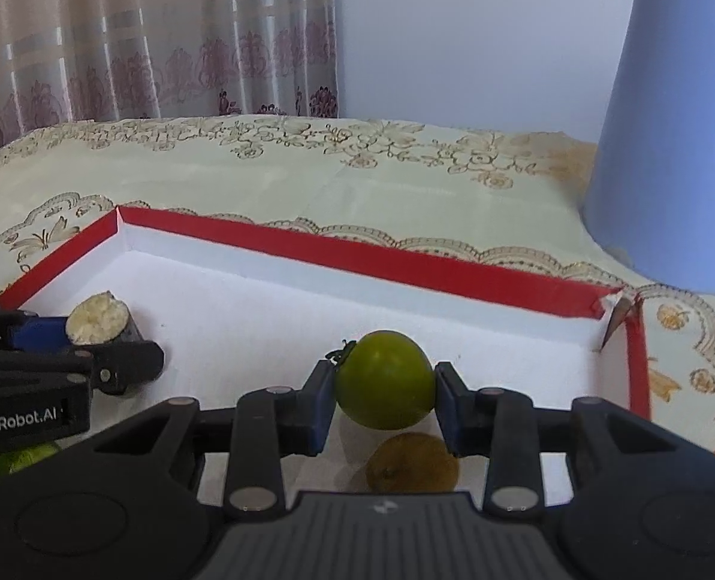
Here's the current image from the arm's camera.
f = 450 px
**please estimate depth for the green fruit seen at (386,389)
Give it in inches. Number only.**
5.0

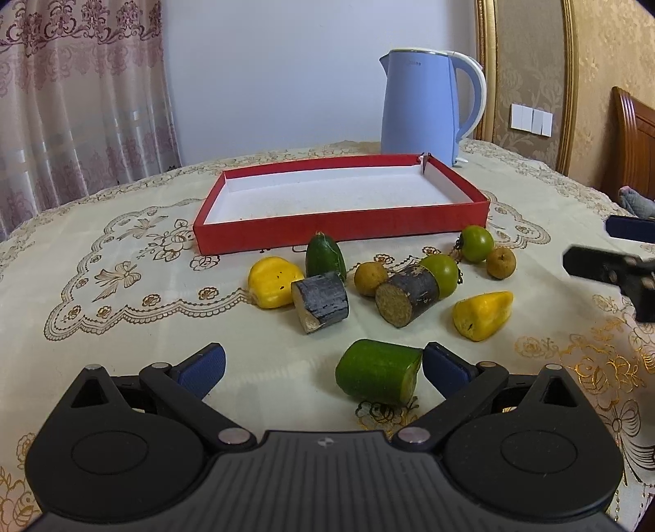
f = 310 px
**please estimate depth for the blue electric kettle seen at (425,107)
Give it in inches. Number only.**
18.2

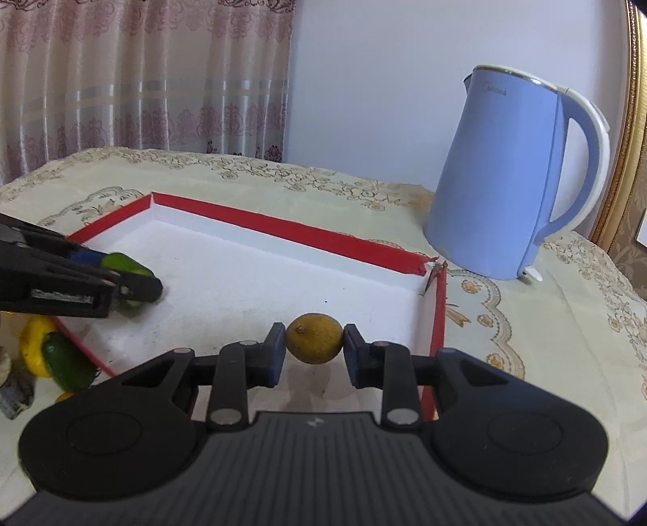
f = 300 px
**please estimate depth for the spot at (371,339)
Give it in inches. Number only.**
8.0

